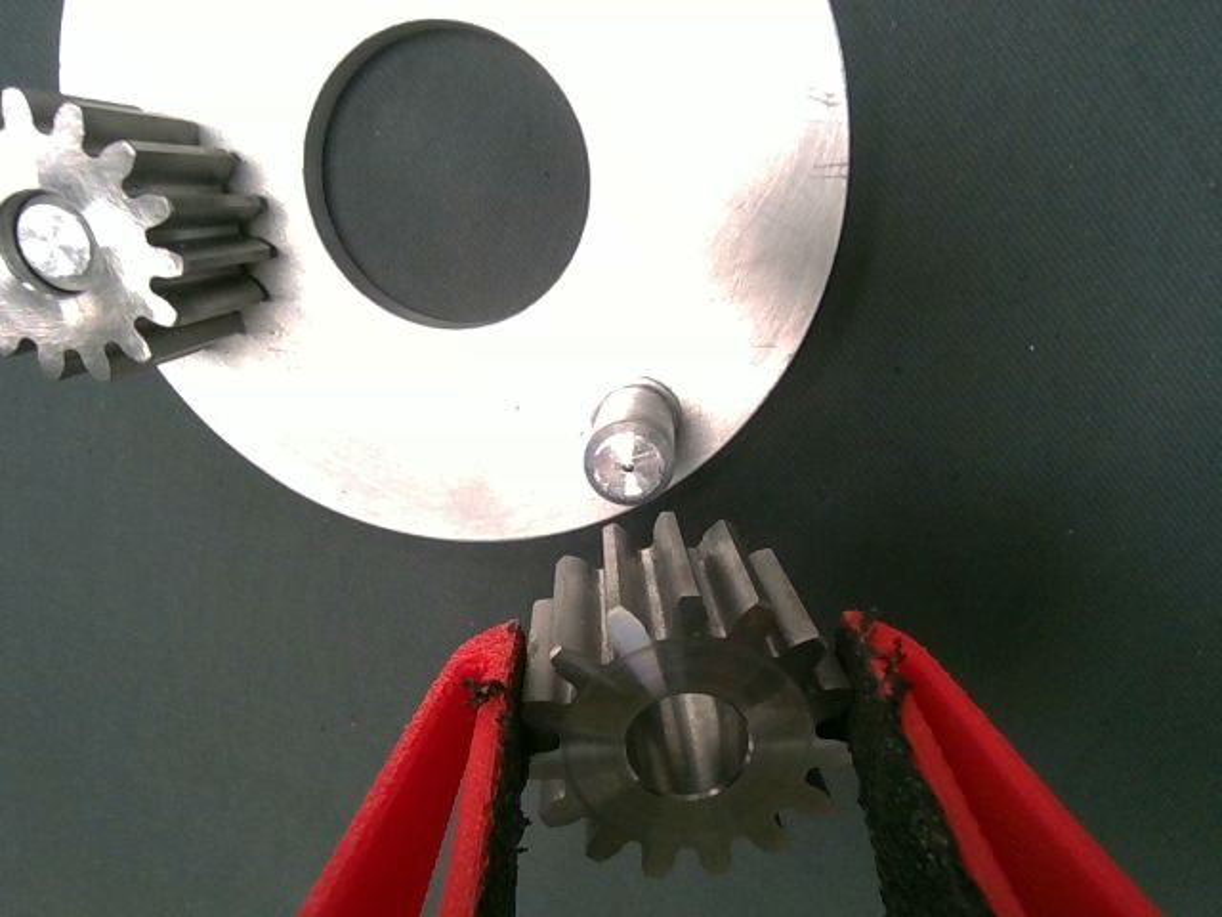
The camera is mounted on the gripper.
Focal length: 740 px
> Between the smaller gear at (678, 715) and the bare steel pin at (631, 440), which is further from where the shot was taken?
The bare steel pin
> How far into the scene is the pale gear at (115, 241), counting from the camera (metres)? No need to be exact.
0.11 m
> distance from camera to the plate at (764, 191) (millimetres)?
125 mm
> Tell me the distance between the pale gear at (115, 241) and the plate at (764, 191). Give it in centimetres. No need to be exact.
10 cm
